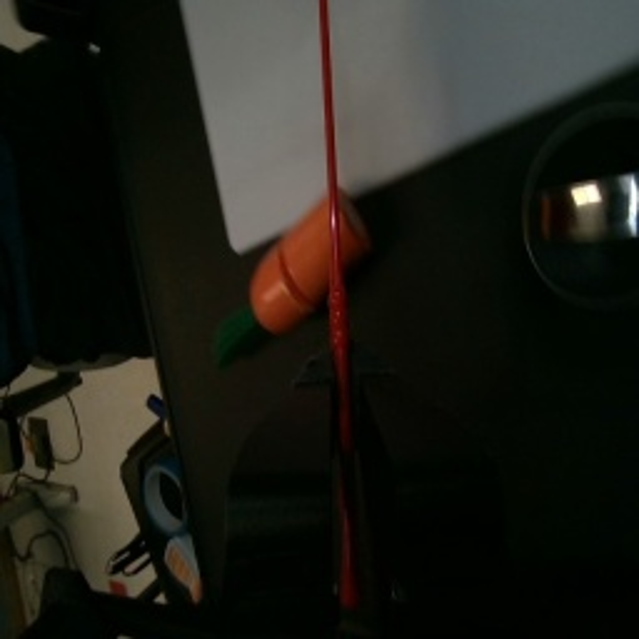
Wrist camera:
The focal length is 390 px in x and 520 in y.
(1) I'm trying to tell which is farther from the camera, the spot at pixel (210, 333) or the toy carrot @ (313, 263). Reply in plain English.
Solution: The spot at pixel (210, 333) is more distant.
(2) Which would the camera see as farther away: the spot at pixel (315, 46) or the spot at pixel (190, 108)? Reply in plain English.
Solution: Probably the spot at pixel (190, 108).
(3) What depth does the camera see the spot at pixel (615, 56) at? Reply in plain English.
Solution: The camera is 16 centimeters from the spot at pixel (615, 56).
(4) In this picture, how far from the camera is the spot at pixel (587, 512)? Reply in plain English.
Solution: It's about 18 centimeters away.
(5) Estimate how far from the lens the spot at pixel (530, 295) is. Reply in plain English.
Solution: That's 18 centimeters.
(6) Distance from the spot at pixel (315, 46) to the toy carrot @ (313, 263)? Reply in plain English.
Solution: Around 10 centimeters.
(7) From the camera, how far is the spot at pixel (400, 93)? Reply in plain English.
Solution: Close to 20 centimeters.
